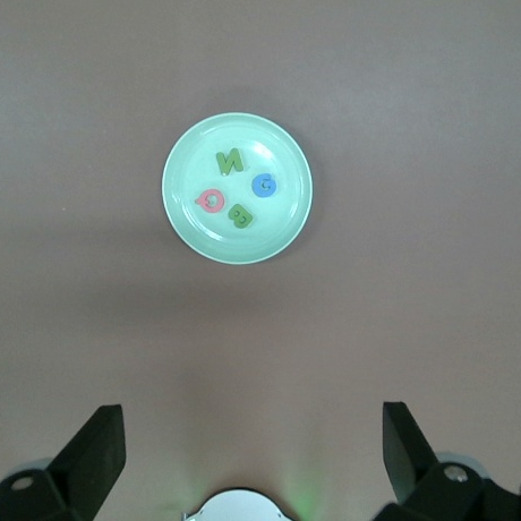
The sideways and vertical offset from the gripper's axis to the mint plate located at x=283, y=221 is 0.7in right and 1.9in up.
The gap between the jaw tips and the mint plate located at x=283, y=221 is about 17.6in.
